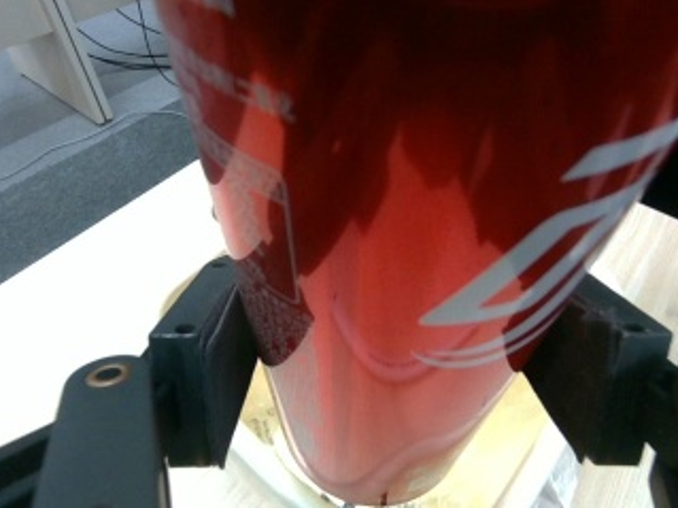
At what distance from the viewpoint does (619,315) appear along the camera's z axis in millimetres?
73

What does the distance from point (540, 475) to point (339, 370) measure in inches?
4.54

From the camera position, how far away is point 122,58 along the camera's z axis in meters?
1.905

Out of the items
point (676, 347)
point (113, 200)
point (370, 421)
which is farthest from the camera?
point (113, 200)

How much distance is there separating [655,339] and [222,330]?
68 mm

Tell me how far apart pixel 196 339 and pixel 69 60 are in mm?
1735

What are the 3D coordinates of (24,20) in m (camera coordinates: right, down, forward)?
(-0.893, -0.664, 1.322)

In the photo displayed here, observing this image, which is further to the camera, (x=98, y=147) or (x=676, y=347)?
(x=98, y=147)

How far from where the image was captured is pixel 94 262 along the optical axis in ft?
1.284

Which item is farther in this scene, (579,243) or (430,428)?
(430,428)

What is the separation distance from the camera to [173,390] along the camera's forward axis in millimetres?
71

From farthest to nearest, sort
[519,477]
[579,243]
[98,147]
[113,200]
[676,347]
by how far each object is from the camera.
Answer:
[98,147]
[113,200]
[676,347]
[519,477]
[579,243]

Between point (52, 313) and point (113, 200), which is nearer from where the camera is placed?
point (52, 313)

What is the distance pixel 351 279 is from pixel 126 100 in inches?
76.06

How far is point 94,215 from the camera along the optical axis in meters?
1.347

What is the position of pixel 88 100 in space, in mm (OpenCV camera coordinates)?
(-847, -517, 1570)

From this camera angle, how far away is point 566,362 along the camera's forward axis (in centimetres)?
8.0

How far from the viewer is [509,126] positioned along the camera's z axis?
3.8 centimetres

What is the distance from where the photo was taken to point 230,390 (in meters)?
0.081

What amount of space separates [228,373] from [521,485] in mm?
113

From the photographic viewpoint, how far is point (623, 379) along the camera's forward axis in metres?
0.069

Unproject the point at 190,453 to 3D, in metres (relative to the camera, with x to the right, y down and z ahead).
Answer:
(-0.024, 0.032, 0.074)

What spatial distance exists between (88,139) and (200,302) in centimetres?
175.6
